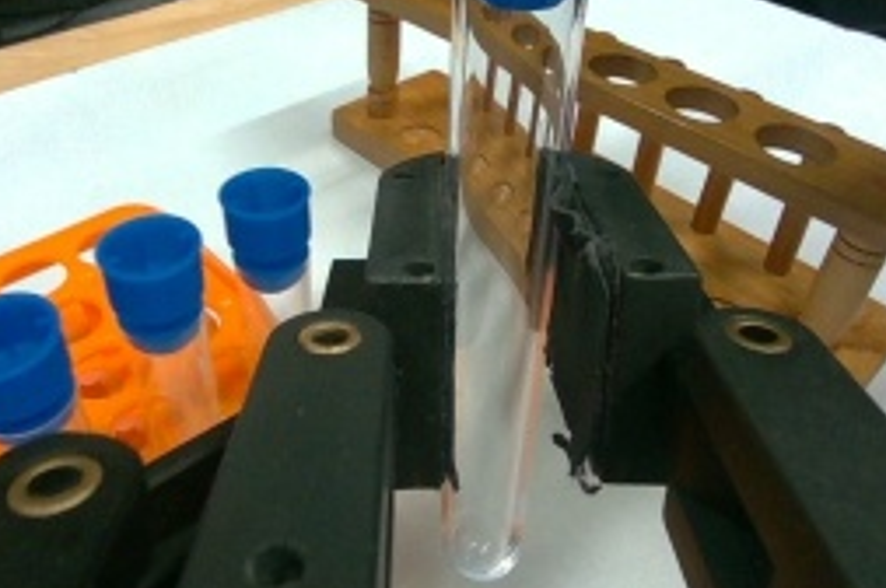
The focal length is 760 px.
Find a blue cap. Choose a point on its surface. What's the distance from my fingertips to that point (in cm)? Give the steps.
Where the fingertips would meet: pixel (491, 244), depth ~ 11.4 cm
Blue cap: pixel (264, 194), depth ~ 13.9 cm
Ahead = object depth - fingertip depth = 13.9 - 11.4 = 2.5 cm
Right of the fingertips ~ -3.9 cm
Down from the fingertips ~ -0.7 cm
Total distance = sqrt(ahead**2 + right**2 + down**2) = sqrt(2.5**2 + (-3.9)**2 + (-0.7)**2) = 4.7 cm
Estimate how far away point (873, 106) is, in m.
0.41
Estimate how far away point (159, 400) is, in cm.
13.7
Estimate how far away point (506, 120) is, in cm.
7.3
